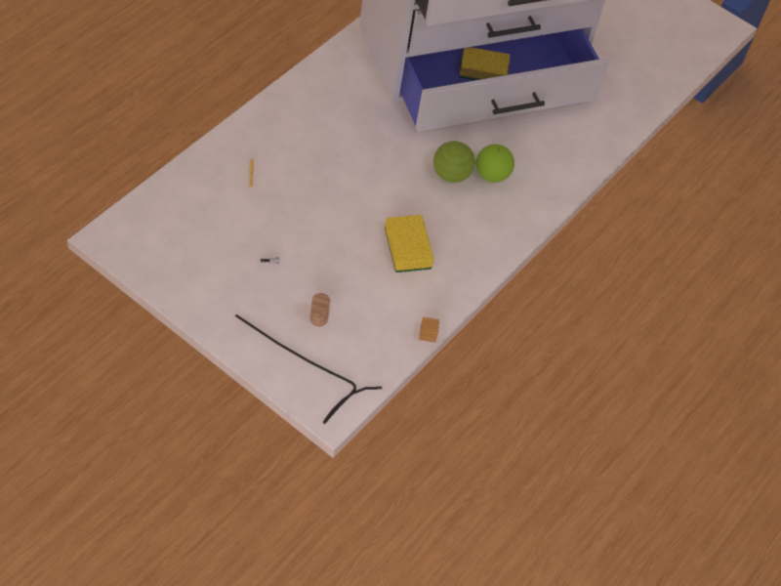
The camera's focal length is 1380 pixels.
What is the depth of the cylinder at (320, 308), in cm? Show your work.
Physical span ≈ 6.3 cm
Edge pixels: (318, 326), (322, 293)
Span in pixels = √((322 − 318)² + (326 − 293)²) = 33 px
Distance = focal length × physical span / span in pixels = 1380 × 6.3 / 33 = 263.5 cm
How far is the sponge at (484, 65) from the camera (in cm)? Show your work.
Physical span ≈ 10.0 cm
Edge pixels: (461, 61), (508, 69)
Span in pixels = √((508 − 461)² + (69 − 61)²) = 48 px
Distance = focal length × physical span / span in pixels = 1380 × 10.0 / 48 = 287.5 cm
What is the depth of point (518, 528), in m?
3.365
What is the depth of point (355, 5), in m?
4.364
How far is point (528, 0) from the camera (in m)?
2.601
